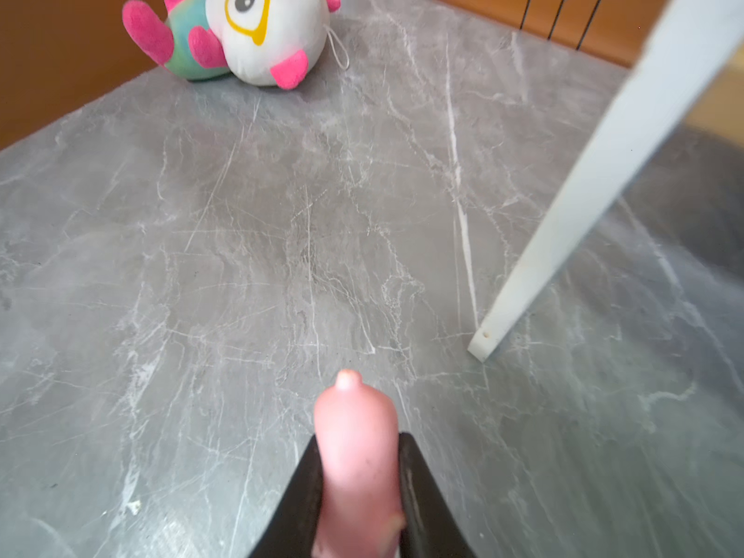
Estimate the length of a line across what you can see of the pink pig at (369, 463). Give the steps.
True size ≈ 1.9 cm
Edge pixels: (322, 463), (398, 464)
Size in pixels = √((398 − 322)² + (464 − 463)²) = 76 px
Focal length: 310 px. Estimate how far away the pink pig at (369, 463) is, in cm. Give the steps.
Distance from the camera = focal length × true size / size in pixels = 310 × 1.9 / 76 = 7.8 cm
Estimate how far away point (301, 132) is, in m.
0.304
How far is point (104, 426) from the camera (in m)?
0.192
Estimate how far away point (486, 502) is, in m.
0.158
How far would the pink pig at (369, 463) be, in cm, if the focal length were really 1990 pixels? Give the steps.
Distance from the camera = focal length × true size / size in pixels = 1990 × 1.9 / 76 = 49.8 cm
